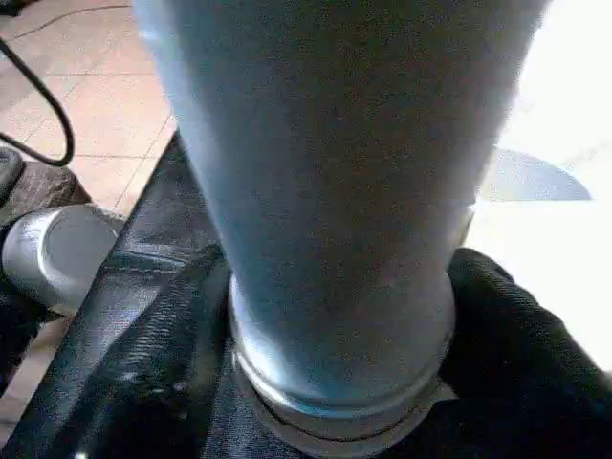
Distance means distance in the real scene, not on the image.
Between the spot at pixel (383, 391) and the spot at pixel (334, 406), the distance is 1.2 cm.
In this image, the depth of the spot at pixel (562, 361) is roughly 6.3 cm.
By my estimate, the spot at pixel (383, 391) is 8.1 cm from the camera.
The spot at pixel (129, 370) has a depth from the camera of 6.1 cm.
